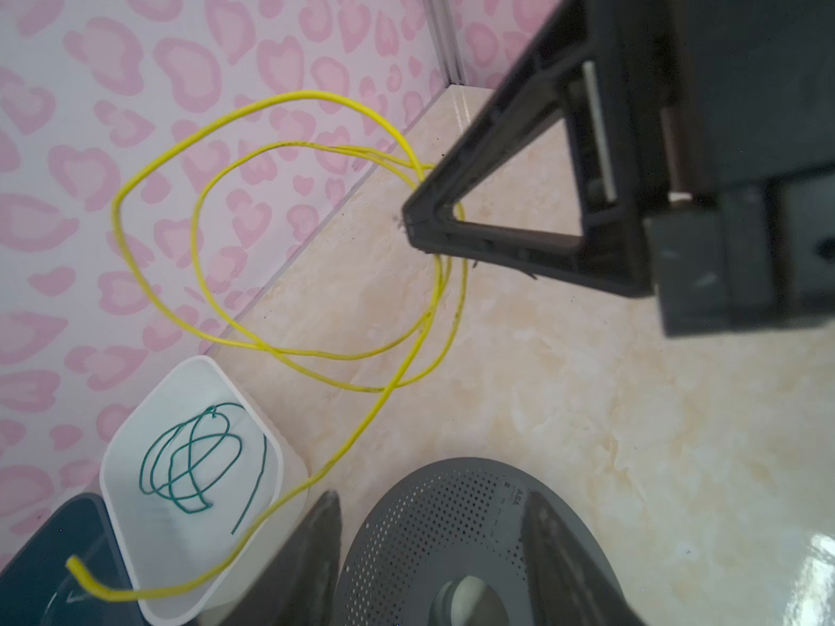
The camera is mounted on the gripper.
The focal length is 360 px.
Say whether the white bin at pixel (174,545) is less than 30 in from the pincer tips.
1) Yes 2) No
1
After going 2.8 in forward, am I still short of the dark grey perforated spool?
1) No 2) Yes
2
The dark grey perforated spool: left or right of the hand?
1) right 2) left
1
